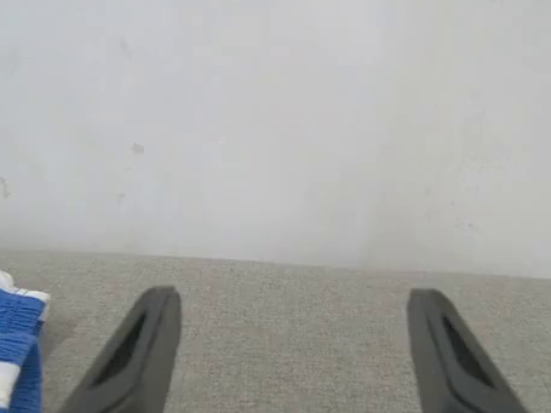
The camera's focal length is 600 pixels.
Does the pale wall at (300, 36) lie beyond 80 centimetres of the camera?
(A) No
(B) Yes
(A) No

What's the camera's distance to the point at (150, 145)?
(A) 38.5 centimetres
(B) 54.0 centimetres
(B) 54.0 centimetres

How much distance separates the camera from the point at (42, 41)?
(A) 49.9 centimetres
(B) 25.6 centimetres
(A) 49.9 centimetres

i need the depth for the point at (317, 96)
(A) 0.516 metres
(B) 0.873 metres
(A) 0.516 metres

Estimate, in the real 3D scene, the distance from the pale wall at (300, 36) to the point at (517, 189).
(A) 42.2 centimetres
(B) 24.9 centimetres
(B) 24.9 centimetres

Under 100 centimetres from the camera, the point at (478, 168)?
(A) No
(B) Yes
(B) Yes

